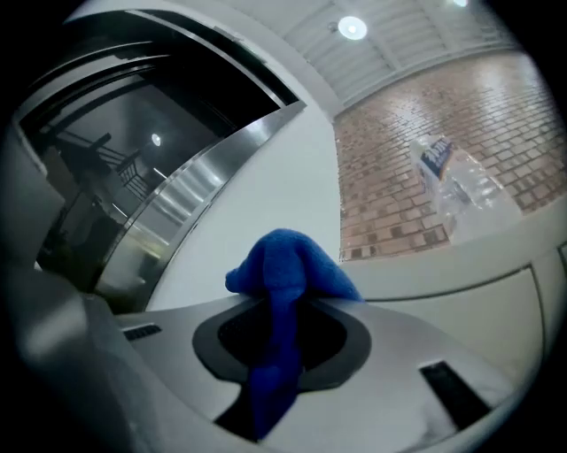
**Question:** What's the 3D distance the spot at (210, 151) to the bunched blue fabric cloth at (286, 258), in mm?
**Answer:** 274 mm

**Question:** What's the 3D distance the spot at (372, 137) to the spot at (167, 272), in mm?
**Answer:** 1507 mm

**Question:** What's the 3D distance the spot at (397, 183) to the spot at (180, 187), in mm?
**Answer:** 852 mm

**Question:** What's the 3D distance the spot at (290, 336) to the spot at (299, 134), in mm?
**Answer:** 847 mm

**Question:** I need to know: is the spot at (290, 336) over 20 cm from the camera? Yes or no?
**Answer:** no

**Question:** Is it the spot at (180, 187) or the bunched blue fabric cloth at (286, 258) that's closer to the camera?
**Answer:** the bunched blue fabric cloth at (286, 258)

